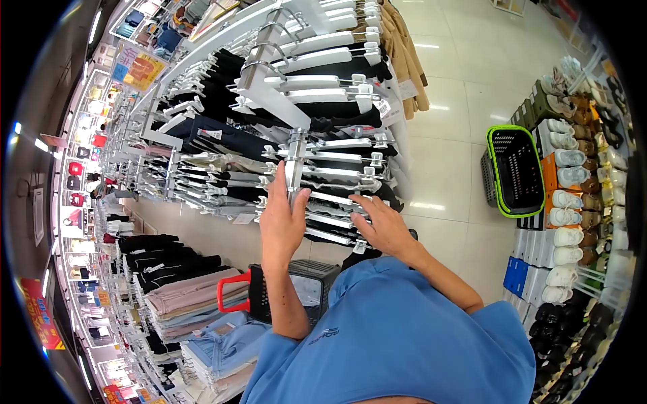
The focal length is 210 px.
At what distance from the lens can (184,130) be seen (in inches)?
23.93

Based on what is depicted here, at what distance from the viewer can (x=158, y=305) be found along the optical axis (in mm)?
859

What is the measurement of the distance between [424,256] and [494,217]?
1379mm

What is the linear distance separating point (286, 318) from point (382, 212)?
276 millimetres

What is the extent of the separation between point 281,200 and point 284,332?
272 millimetres

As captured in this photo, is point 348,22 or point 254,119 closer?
point 348,22

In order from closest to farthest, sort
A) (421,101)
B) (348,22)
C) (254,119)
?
(348,22)
(254,119)
(421,101)

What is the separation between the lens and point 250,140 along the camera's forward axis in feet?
2.336

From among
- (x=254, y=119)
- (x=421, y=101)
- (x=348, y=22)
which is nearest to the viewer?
(x=348, y=22)

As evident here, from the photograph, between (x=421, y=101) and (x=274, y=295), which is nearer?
(x=274, y=295)

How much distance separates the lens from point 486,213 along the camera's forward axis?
1201mm

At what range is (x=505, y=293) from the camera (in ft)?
3.309

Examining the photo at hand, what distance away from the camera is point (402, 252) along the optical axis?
36.1 centimetres

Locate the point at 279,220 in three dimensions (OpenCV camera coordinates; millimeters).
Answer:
(-71, 27, 318)

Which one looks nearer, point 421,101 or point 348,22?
point 348,22

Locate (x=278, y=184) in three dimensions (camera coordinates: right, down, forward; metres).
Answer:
(-0.078, -0.030, 0.342)

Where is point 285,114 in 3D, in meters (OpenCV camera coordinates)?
(-0.065, -0.148, 0.319)

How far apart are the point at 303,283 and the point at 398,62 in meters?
1.411

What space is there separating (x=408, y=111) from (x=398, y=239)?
473mm

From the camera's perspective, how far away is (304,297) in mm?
1401

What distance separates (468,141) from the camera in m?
1.265

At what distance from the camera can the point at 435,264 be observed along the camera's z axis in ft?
1.143

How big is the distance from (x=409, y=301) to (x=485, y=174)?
126.6 cm
